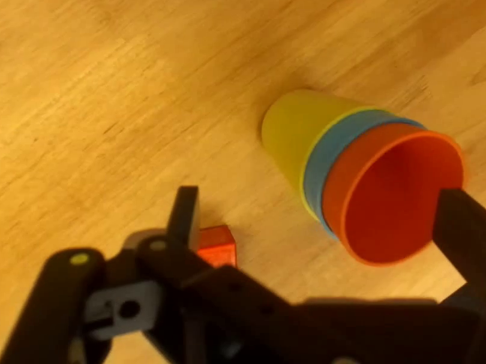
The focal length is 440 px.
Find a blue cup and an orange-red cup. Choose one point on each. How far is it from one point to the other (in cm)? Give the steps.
Blue cup: at (334, 149), depth ≈ 22.2 cm
Orange-red cup: at (395, 204), depth ≈ 24.8 cm
Difference in the image plane ≈ 5.1 cm
Depth difference = 24.8 - 22.2 = 2.6 cm
Straight-line distance = sqrt(difference in the image plane^2 + depth difference^2) = sqrt(5.1^2 + 2.6^2) = 5.7 cm
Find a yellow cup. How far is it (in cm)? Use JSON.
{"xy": [300, 127], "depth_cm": 25.6}
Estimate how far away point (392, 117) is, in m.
0.226
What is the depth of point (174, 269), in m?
0.105
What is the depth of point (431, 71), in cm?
34.7
